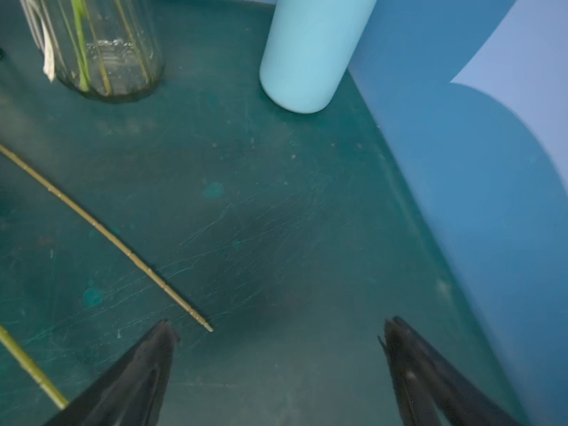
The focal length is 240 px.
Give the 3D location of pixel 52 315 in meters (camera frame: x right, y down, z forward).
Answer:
(-0.158, 0.065, 0.158)

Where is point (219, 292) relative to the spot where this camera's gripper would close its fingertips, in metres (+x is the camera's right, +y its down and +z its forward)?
(-0.050, 0.014, 0.099)

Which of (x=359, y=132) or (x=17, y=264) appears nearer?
(x=17, y=264)

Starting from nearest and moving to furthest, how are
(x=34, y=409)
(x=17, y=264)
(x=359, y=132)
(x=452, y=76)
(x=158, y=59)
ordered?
(x=34, y=409)
(x=17, y=264)
(x=158, y=59)
(x=452, y=76)
(x=359, y=132)

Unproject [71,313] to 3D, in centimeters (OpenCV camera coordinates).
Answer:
(-14.7, 6.5, 16.1)

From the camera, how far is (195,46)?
30.4 cm

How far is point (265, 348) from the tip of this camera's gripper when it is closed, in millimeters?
108

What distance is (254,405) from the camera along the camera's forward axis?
0.174 meters

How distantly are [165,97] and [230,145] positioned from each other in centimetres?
8.9

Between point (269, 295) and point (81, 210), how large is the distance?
0.550ft

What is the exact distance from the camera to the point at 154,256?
0.628ft

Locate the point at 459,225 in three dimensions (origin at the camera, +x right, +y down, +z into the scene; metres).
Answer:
(0.194, 0.013, 0.275)

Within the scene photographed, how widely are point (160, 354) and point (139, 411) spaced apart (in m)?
0.016

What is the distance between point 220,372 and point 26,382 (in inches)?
4.58

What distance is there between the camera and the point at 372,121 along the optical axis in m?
0.350

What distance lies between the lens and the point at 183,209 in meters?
0.214

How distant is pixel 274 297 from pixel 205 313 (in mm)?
58

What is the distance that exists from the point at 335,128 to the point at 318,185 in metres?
0.093

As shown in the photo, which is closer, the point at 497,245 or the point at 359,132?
the point at 497,245

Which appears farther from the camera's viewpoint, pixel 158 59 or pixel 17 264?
pixel 158 59

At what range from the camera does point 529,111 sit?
0.735ft

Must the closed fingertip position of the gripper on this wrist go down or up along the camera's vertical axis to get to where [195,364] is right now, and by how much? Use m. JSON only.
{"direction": "down", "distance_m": 0.054}

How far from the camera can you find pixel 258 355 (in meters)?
0.187

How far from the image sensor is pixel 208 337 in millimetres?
181

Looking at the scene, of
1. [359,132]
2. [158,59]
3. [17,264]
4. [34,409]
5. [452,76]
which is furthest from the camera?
[359,132]

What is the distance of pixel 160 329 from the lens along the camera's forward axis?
94 millimetres

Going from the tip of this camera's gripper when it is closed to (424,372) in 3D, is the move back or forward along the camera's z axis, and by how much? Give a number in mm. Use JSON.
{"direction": "back", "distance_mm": 18}
